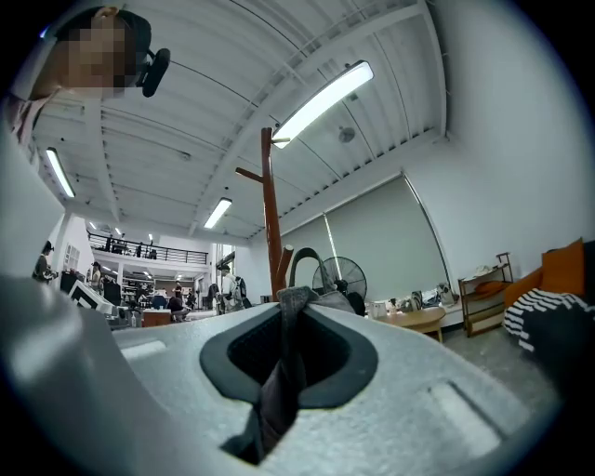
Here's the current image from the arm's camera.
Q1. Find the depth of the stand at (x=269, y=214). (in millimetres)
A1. 341 millimetres, roughly.

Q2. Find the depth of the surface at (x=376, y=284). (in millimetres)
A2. 2180 millimetres, roughly.

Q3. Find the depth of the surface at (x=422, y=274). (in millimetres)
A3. 1698 millimetres, roughly.

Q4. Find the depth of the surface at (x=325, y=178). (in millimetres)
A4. 2536 millimetres, roughly.

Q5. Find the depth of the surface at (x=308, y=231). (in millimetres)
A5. 3305 millimetres, roughly.

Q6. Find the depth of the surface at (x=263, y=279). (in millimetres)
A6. 3918 millimetres, roughly.

